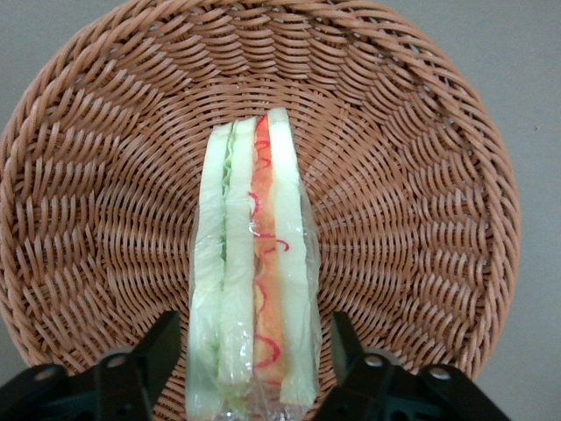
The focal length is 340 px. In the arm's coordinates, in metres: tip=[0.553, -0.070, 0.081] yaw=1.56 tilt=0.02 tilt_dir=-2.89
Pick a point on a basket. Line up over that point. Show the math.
Basket: at (406, 170)
Going straight down, the gripper lands at: (257, 324)
Error right in the image ≈ 0.093 m
Error up in the image ≈ 0.072 m
Image right, in the arm's axes = (cos(yaw), sin(yaw)) = (cos(1.56), sin(1.56)) = (0.011, 1.000)
Image up, in the arm's axes = (-sin(yaw), cos(yaw)) = (-1.000, 0.011)
Move = error right × image right + error up × image up = 0.093 × (0.011, 1.000) + 0.072 × (-1.000, 0.011) = (-0.071, 0.094) m
Goal = tip + move = (0.553, -0.070) + (-0.071, 0.094) = (0.482, 0.024) m
Length of the move = √((-0.071)² + 0.094²) = 0.118 m
Already lined up (within 0.02 m)? 0.118 ≥ 0.02, so no
